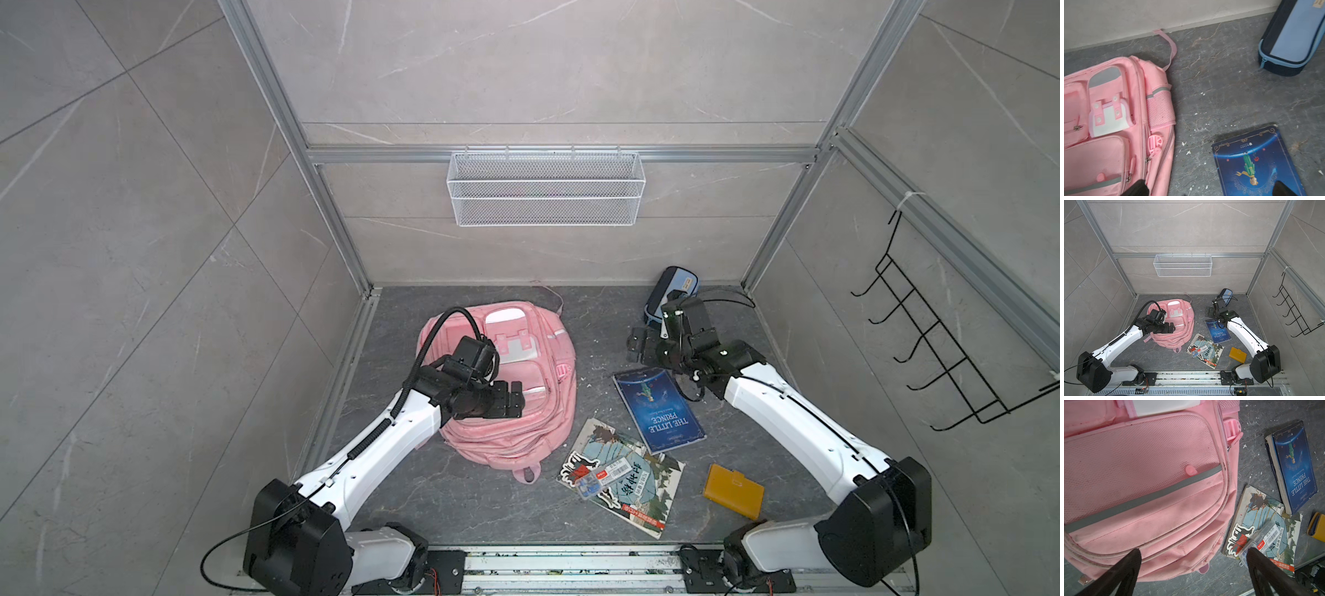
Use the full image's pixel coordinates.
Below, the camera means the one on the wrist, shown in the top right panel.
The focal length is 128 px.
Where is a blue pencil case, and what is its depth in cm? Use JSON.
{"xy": [1296, 34], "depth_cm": 27.7}
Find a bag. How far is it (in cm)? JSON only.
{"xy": [1094, 156], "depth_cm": 27.7}
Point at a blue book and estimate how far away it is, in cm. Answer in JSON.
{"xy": [1252, 167], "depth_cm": 25.8}
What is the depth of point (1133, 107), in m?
0.31
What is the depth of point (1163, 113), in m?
0.30
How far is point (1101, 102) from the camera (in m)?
0.32
